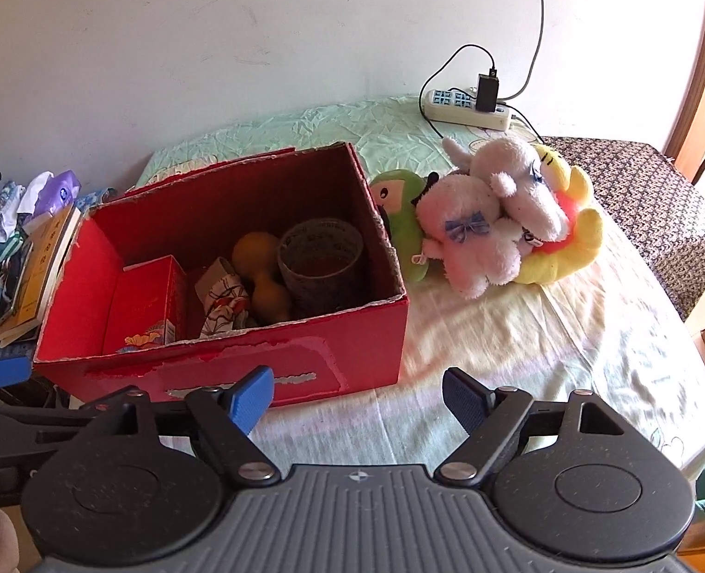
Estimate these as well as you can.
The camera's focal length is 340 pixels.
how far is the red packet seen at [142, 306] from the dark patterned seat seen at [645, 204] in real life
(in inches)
37.7 in
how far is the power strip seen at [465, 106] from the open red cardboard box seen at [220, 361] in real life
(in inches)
21.7 in
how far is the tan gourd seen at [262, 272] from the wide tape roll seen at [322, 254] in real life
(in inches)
2.7 in
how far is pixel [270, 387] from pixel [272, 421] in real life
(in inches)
6.2 in
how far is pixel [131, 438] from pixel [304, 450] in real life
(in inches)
8.1 in
